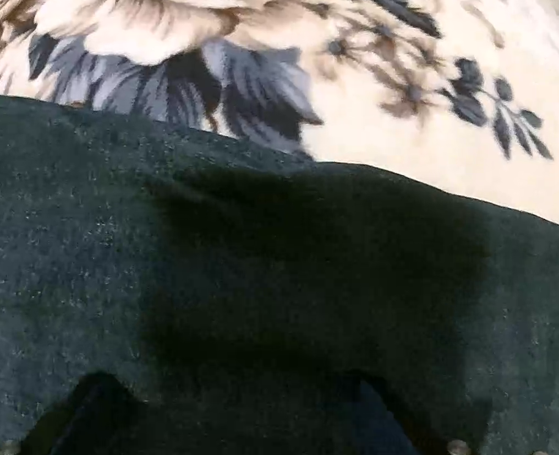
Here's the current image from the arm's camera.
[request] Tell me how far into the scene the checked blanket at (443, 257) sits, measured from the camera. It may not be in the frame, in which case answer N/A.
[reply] N/A
[request] Locate a floral blanket with one point. It may not be in the frame, in which case answer N/A.
[reply] (201, 8)
